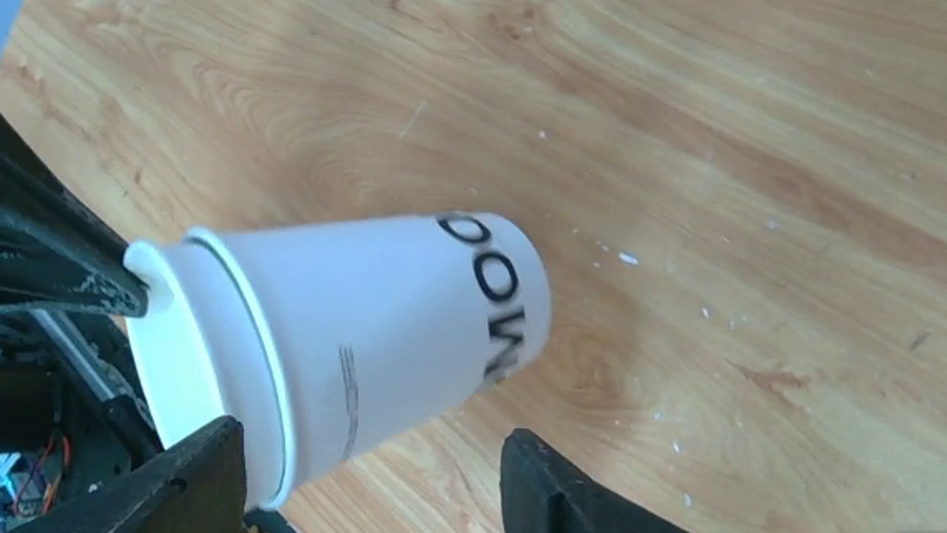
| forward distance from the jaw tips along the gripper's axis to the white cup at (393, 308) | 3 in |
